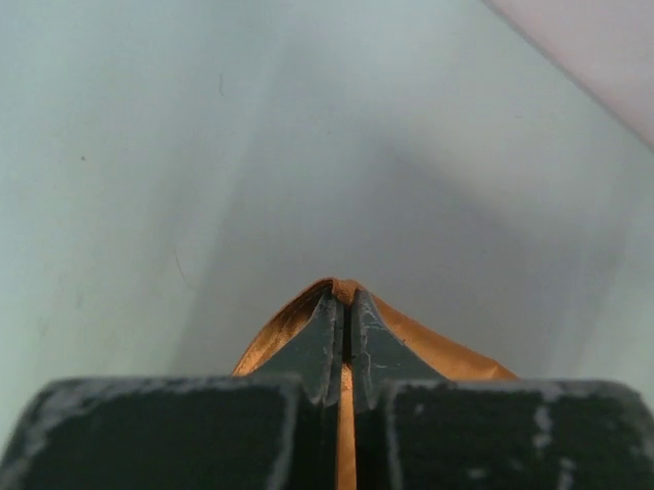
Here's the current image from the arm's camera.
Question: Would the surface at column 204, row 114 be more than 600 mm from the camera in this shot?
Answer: No.

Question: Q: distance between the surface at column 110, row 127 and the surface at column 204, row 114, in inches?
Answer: That's roughly 2.8 in.

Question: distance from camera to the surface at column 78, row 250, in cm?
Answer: Maybe 34.1 cm.

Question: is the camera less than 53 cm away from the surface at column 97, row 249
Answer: Yes.

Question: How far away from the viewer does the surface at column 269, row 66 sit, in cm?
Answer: The camera is 38.8 cm from the surface at column 269, row 66.

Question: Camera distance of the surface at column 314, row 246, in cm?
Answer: Estimated at 40.7 cm.

